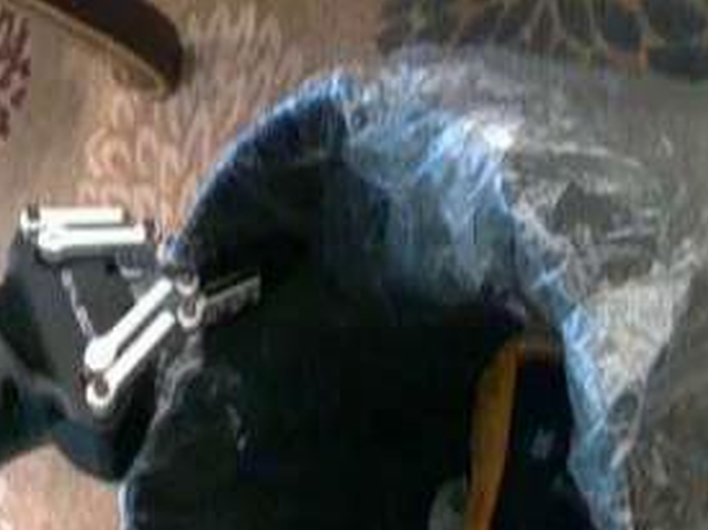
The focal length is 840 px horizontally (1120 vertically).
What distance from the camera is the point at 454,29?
0.830 meters

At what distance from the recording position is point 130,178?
3.498 ft

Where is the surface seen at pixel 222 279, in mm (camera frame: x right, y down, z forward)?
(-53, 4, 335)

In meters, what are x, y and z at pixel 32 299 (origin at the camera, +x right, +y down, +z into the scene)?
(-0.122, 0.010, 0.310)

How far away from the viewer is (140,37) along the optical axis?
3.138ft

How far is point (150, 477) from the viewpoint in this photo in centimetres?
33.8

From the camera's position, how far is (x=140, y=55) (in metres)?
0.964

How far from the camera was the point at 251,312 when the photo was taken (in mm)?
347

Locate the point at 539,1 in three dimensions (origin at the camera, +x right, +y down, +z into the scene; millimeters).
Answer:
(171, -183, 784)

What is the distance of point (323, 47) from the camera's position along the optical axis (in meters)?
0.924

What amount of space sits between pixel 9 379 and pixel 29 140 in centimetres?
99.7

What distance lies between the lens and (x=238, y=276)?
33.8 cm

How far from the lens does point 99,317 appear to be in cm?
30.7
